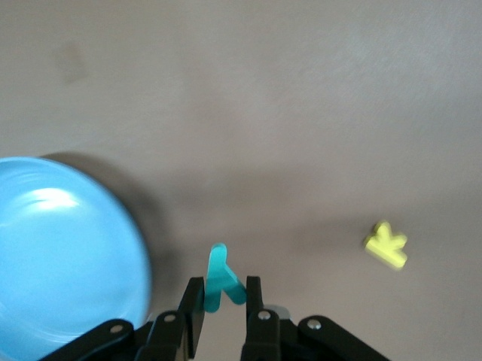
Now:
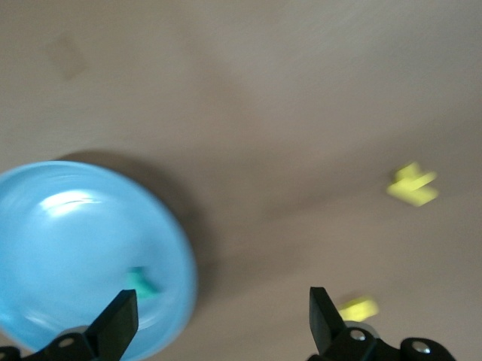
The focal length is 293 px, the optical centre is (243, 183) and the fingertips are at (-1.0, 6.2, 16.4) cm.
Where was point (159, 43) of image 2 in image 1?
[158, 64]
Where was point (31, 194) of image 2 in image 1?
[8, 186]
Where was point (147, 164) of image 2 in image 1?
[126, 177]
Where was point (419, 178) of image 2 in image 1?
[393, 239]
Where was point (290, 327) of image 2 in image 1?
out of view
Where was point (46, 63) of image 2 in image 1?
[50, 65]
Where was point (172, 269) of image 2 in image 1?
[132, 286]
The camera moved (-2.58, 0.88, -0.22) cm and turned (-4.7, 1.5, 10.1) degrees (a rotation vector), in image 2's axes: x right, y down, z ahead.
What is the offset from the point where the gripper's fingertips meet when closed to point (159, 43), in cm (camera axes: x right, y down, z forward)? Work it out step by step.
In image 1: (158, 64)
Lens distortion: small
Corrected for the turn = (158, 64) rotated by (4.7, -1.5, -10.1) degrees = (124, 52)
Parallax in x = 124 - 159 = -35 px
Pixels from centre = 124 - 243 = -119 px
Depth = (focal length · move right - pixels from centre · move ahead) / parallax = (293 · (-2.58) - (-119) · (-0.22)) / (-35) = (-755.94 - 26.18) / (-35) = -782.12 / (-35) = 22.3 cm
Right of the camera ≈ -6.5 cm
Down from the camera ≈ -10.8 cm
Offset = (right, down, depth) - fingertips = (-6.5, -10.8, 22.3) - (-1.0, 6.2, 16.4) = (-5.5, -17.0, 5.9) cm
Between the fingers? no
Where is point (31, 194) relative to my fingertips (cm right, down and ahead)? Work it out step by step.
In image 1: (8, 186)
Lens distortion: small
Corrected for the turn = (8, 186) rotated by (4.7, -1.5, -10.1) degrees = (-2, 205)
Parallax in x = -2 - 31 = -33 px
Pixels from centre = -2 - 243 = -245 px
Depth = (focal length · move right - pixels from centre · move ahead) / parallax = (293 · (-2.58) - (-245) · (-0.22)) / (-33) = (-755.94 - 53.9) / (-33) = -809.84 / (-33) = 24.5 cm
Right of the camera ≈ -18.0 cm
Down from the camera ≈ 0.9 cm
Offset = (right, down, depth) - fingertips = (-18.0, 0.9, 24.5) - (-1.0, 6.2, 16.4) = (-17.0, -5.3, 8.1) cm
Between the fingers? no
